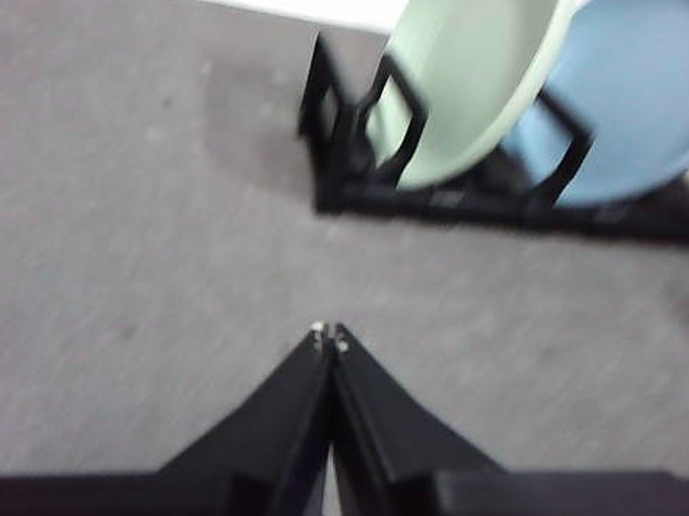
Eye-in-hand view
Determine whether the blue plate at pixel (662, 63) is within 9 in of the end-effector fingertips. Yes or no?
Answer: No
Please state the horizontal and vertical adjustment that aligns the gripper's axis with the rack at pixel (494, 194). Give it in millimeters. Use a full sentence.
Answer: It's 117 mm right and 79 mm down in the gripper's frame.
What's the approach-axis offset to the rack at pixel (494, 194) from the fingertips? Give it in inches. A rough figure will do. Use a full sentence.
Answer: For the fingertips to be even with the rack at pixel (494, 194), the arm must advance 13 in.
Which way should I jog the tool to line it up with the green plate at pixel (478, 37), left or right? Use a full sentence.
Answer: To line up with the green plate at pixel (478, 37), the gripper must shift right.
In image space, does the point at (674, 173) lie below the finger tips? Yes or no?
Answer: No.
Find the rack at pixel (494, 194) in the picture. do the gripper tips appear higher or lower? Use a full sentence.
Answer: In the picture, the gripper tips appear lower than the rack at pixel (494, 194).
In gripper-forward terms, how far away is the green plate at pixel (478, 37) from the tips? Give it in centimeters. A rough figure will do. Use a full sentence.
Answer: Only counting the approach direction, the green plate at pixel (478, 37) is forward of the fingertip plane by 35 cm.
